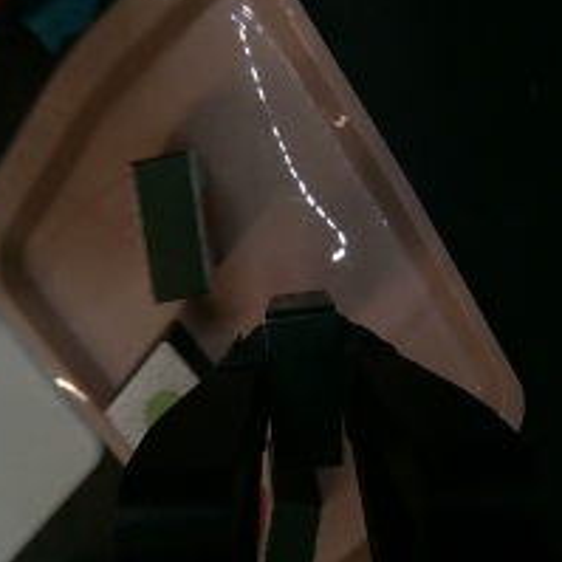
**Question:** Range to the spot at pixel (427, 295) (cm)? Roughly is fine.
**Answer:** Roughly 20 centimetres

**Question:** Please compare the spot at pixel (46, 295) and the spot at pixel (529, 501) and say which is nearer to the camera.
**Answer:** The spot at pixel (529, 501)

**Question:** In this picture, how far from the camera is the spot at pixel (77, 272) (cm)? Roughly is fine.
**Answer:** Roughly 18 centimetres

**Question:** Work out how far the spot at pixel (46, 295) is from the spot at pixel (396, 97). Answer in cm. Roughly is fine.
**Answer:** Roughly 16 centimetres

